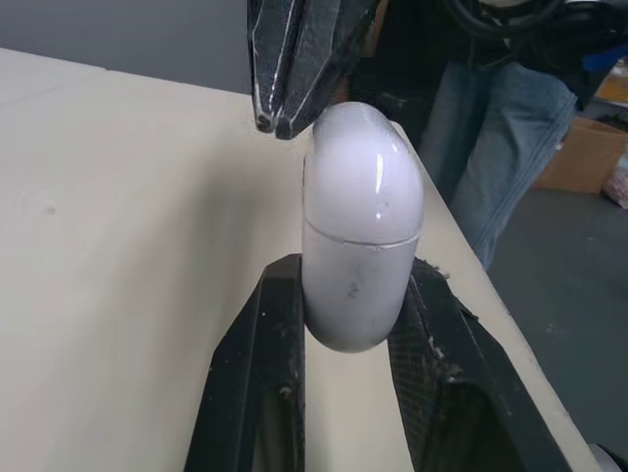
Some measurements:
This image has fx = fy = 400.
the camera and the surface at column 286, row 73 less than 0.05 meters apart?
(1) Yes
(2) No
Answer: 2
What is the depth separation between the surface at column 441, row 399 and the surface at column 174, row 281, the farther of the two?
(1) 0.066 meters
(2) 0.131 meters
(3) 0.034 meters
Answer: 2
How far apart, point to point, are the surface at column 329, row 444 and the surface at column 286, row 73?
(1) 0.108 meters
(2) 0.066 meters
Answer: 1
How far off is the surface at column 385, row 132 from whoever took this picture?
(1) 0.068 meters
(2) 0.043 meters
Answer: 1
Please identify which of the surface at column 329, row 444 and the surface at column 352, row 151 is nearest the camera.
(1) the surface at column 329, row 444
(2) the surface at column 352, row 151
Answer: 2
If I'm looking through this camera, how far away is the surface at column 525, row 357?
(1) 0.289 meters
(2) 0.078 meters
(3) 0.187 meters
(4) 0.121 meters
Answer: 3
I'm wondering how far the surface at column 385, row 132 is from the surface at column 441, row 399.
(1) 0.004 meters
(2) 0.020 meters
(3) 0.044 meters
(4) 0.009 meters
Answer: 3
